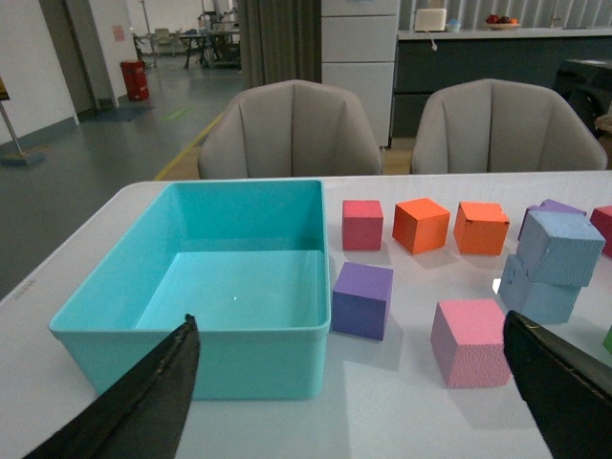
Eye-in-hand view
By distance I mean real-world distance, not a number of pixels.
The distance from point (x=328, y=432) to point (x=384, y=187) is 22.6 inches.
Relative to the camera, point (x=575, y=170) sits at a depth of 37.7 inches.
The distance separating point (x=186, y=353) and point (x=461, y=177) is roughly 34.2 inches.
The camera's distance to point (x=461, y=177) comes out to 33.7 inches.
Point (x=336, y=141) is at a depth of 39.9 inches.
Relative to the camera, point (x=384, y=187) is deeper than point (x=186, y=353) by 28.7 inches.
